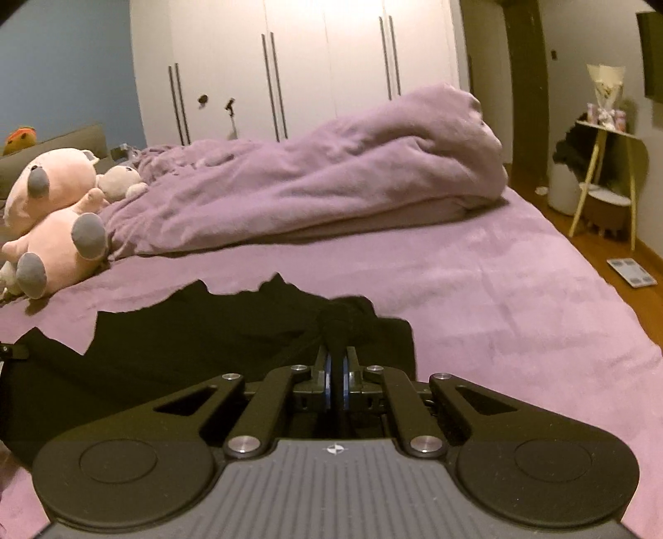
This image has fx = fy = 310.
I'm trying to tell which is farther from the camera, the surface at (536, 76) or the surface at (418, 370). the surface at (536, 76)
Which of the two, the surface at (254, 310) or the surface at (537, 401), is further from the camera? the surface at (254, 310)
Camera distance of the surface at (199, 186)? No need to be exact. 662 mm
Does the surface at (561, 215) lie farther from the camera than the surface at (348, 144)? yes
